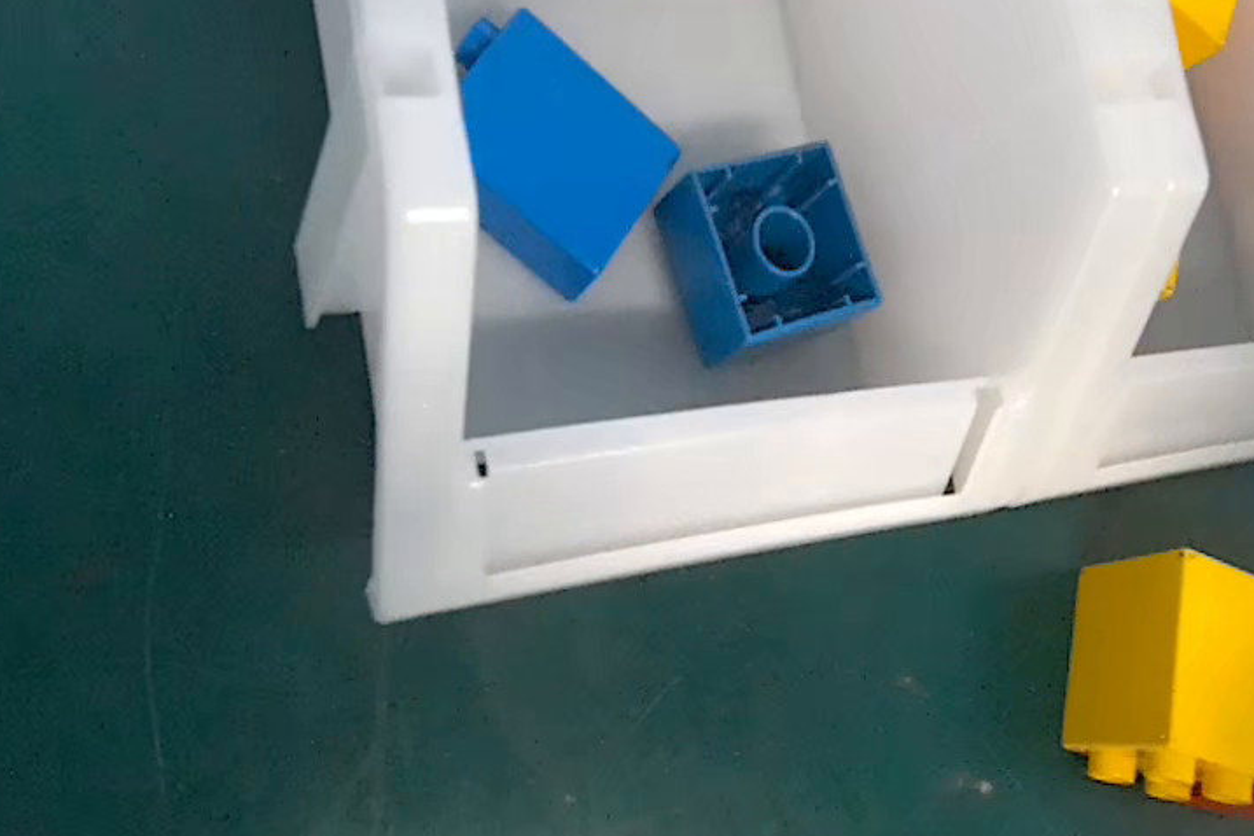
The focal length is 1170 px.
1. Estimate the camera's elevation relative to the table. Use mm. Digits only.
205
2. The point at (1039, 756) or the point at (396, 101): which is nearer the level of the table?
point at (1039, 756)
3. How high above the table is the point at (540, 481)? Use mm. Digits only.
42
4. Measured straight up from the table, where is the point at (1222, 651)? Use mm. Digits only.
30
